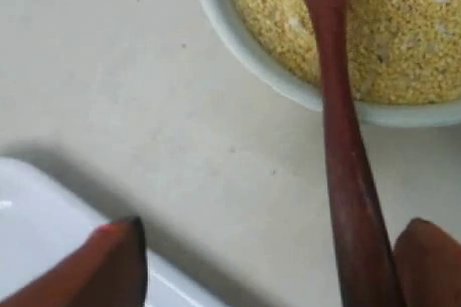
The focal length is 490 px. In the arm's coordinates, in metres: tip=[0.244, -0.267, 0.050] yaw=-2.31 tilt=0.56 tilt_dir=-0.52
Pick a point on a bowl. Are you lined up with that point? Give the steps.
Bowl: at (254, 53)
Where the gripper would land: (298, 240)
Offset right in the picture ≈ -0.009 m
Offset up in the picture ≈ 0.054 m
Picture right, in the arm's axes = (cos(yaw), sin(yaw)) = (cos(-2.31), sin(-2.31)) = (-0.674, -0.739)
Picture up, in the arm's axes = (-sin(yaw), cos(yaw)) = (0.739, -0.674)
Move = offset right × picture right + offset up × picture up = -0.009 × (-0.674, -0.739) + 0.054 × (0.739, -0.674) = (0.046, -0.030) m
New position = tip + move = (0.244, -0.267) + (0.046, -0.030) = (0.290, -0.297) m
Length of the move = √(0.046² + (-0.030)²) = 0.055 m
Lined up (within 0.02 m)? 0.055 ≥ 0.02, so no
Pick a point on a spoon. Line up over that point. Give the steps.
Spoon: at (349, 175)
Where the gripper would land: (298, 240)
Offset right in the picture ≈ 0.016 m
Offset up in the picture ≈ 0.018 m
Picture right, in the arm's axes = (cos(yaw), sin(yaw)) = (cos(-2.31), sin(-2.31)) = (-0.674, -0.739)
Picture up, in the arm's axes = (-sin(yaw), cos(yaw)) = (0.739, -0.674)
Move = offset right × picture right + offset up × picture up = 0.016 × (-0.674, -0.739) + 0.018 × (0.739, -0.674) = (0.003, -0.024) m
New position = tip + move = (0.244, -0.267) + (0.003, -0.024) = (0.247, -0.291) m
Length of the move = √(0.003² + (-0.024)²) = 0.024 m
Lined up to begin with (within 0.02 m)? 0.024 ≥ 0.02, so no
